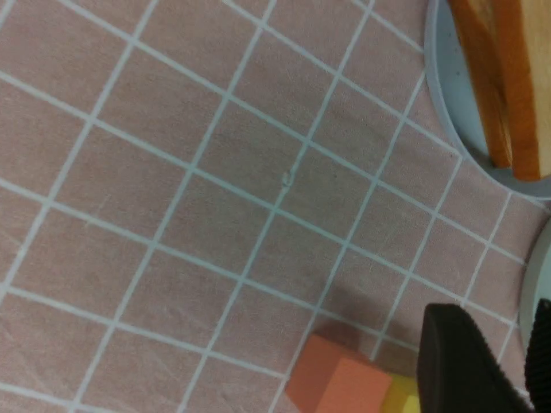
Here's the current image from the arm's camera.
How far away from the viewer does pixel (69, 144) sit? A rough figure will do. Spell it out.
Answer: Two hundred forty-one millimetres.
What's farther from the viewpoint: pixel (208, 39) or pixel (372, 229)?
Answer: Pixel (372, 229).
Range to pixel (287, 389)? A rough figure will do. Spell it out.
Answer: Two hundred eighty-five millimetres.
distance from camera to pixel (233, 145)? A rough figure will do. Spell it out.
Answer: Two hundred seventy millimetres.
